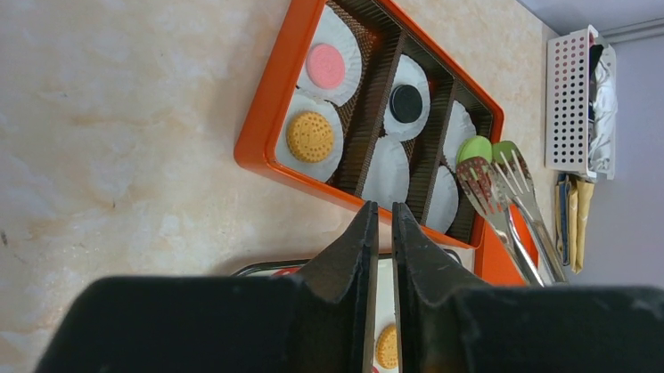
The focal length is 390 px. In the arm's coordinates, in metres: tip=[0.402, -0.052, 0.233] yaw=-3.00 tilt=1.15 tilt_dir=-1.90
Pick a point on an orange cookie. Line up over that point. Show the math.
Orange cookie: pixel (310, 139)
Where the gripper would land: (190, 199)
Offset right in the image: about 0.099 m
Offset up in the image: about 0.055 m
Image right, in the arm's axes = (cos(yaw), sin(yaw)) = (cos(-3.00), sin(-3.00)) = (-0.990, -0.141)
Image up, in the arm's axes = (-sin(yaw), cos(yaw)) = (0.141, -0.990)
Move = offset right * image right + offset up * image up = 0.099 * (-0.990, -0.141) + 0.055 * (0.141, -0.990) = (-0.090, -0.068) m
Target = tip + move = (0.402, -0.052) + (-0.090, -0.068) = (0.312, -0.120) m
Distance to move = sqrt((-0.090)^2 + (-0.068)^2) = 0.113 m
Already lined up (within 0.02 m)? 0.113 >= 0.02, so no
